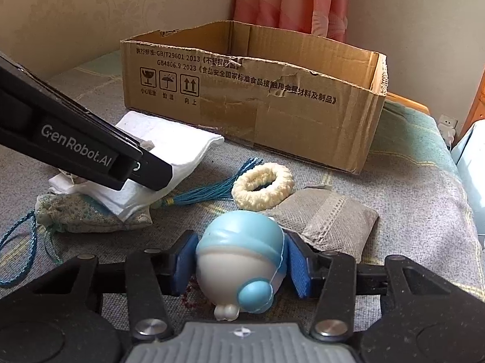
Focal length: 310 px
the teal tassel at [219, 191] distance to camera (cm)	21.6
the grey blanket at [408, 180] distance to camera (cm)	25.2
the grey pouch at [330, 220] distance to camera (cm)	16.5
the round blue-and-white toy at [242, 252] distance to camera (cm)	12.6
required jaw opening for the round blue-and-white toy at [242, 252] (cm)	4.1
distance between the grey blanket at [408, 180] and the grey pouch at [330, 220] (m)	0.137
